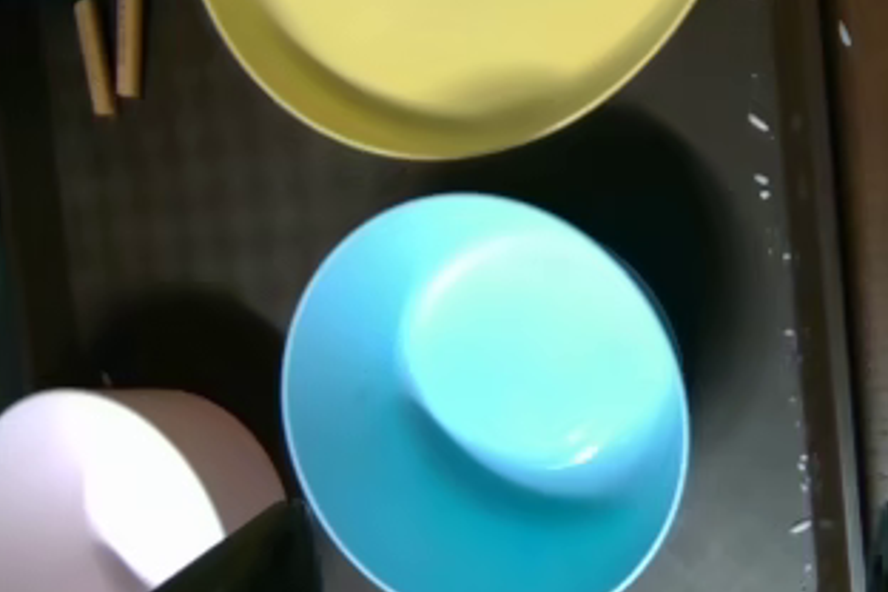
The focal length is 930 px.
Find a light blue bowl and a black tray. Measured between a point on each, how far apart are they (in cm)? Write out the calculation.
Light blue bowl: at (482, 371), depth ~ 29.4 cm
Black tray: at (183, 203), depth ~ 33.0 cm
Difference across the image ~ 12.4 cm
Depth difference = 33.0 - 29.4 = 3.6 cm
Straight-line distance = sqrt(difference across the image**2 + depth difference**2) = sqrt(12.4**2 + 3.6**2) = 12.9 cm
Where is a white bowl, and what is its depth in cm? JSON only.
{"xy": [120, 476], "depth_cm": 34.2}
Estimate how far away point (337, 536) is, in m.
0.272
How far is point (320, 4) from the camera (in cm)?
29.9
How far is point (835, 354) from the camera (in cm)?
25.7
